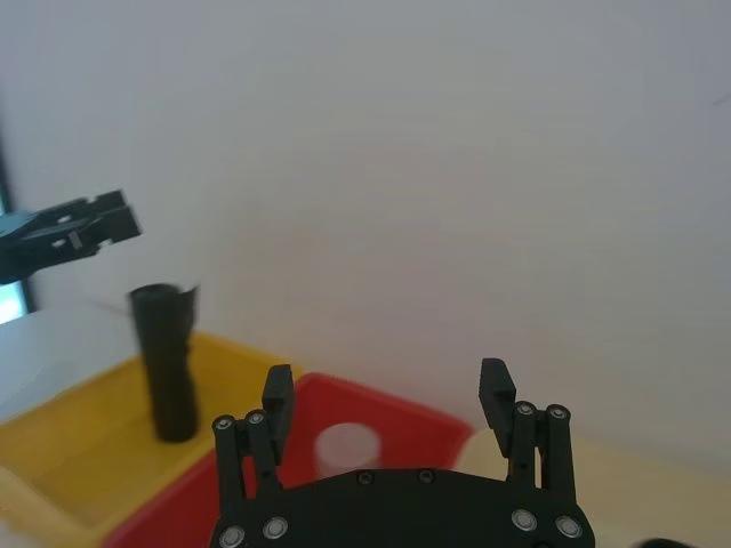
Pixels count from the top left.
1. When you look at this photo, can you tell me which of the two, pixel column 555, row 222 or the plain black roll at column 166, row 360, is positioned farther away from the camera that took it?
plain black roll at column 166, row 360
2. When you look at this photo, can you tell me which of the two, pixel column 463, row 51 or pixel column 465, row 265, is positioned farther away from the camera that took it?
pixel column 465, row 265
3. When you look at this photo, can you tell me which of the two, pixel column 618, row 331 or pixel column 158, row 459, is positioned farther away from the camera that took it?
pixel column 158, row 459
